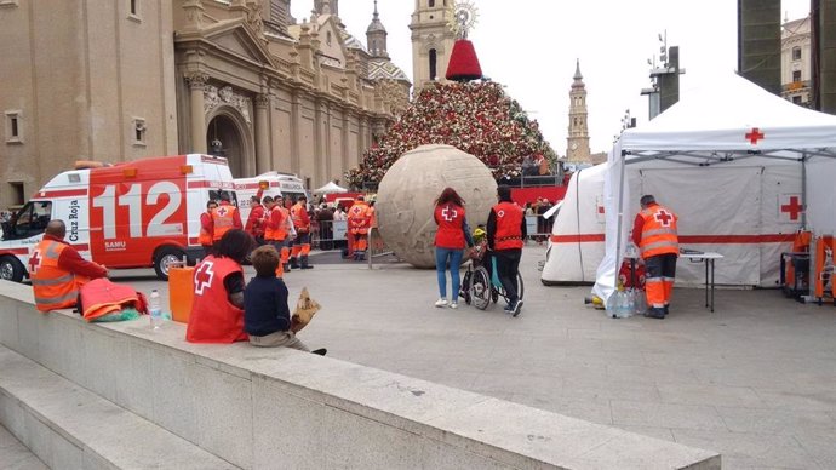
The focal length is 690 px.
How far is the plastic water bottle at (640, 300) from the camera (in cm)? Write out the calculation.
Edges: (639, 289), (640, 314)
Actual size: about 37.0 cm
Apparent size = sqrt((640 - 639)^2 + (314 - 289)^2) = 25 px
Distance = focal length * actual size / apparent size = 690 * 37.0 / 25 = 1021.2 cm
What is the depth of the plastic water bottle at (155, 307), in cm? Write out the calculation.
Edges: (152, 289), (157, 329)
Actual size: about 34.0 cm
Apparent size = sqrt((157 - 152)^2 + (329 - 289)^2) = 40 px
Distance = focal length * actual size / apparent size = 690 * 34.0 / 40 = 586.5 cm
